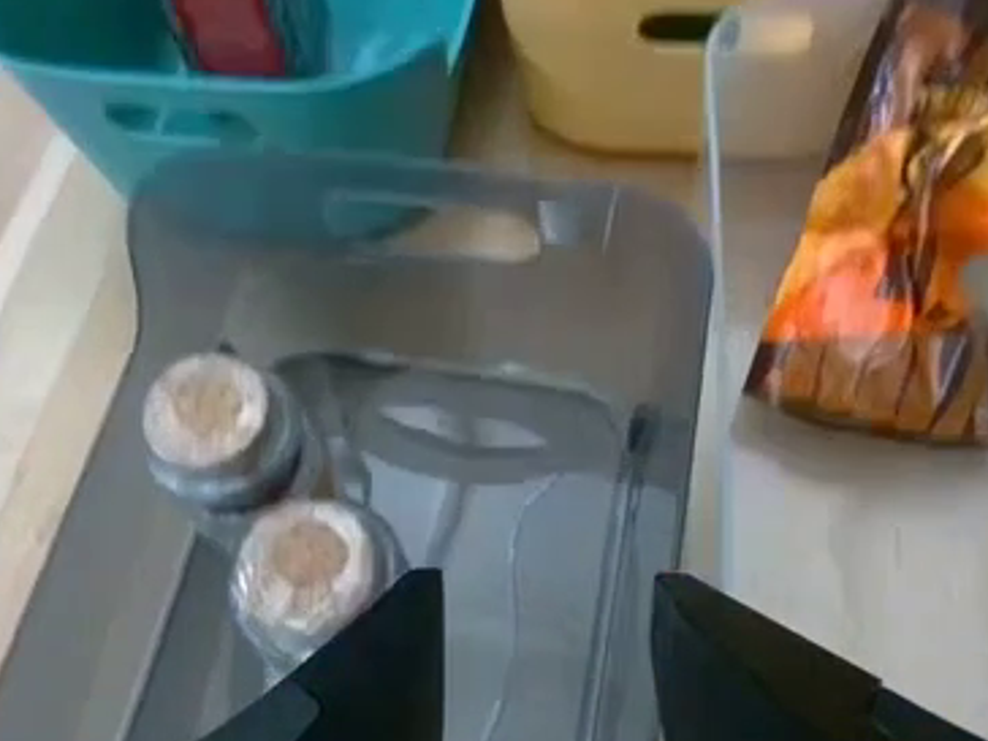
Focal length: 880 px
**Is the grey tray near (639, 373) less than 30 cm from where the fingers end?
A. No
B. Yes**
B

